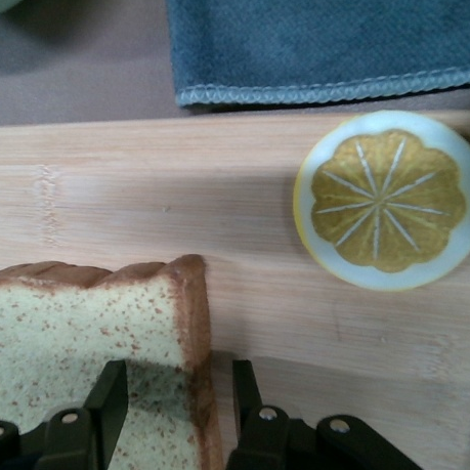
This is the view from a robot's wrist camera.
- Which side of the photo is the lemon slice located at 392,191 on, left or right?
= right
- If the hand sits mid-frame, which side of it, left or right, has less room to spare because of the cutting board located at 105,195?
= left
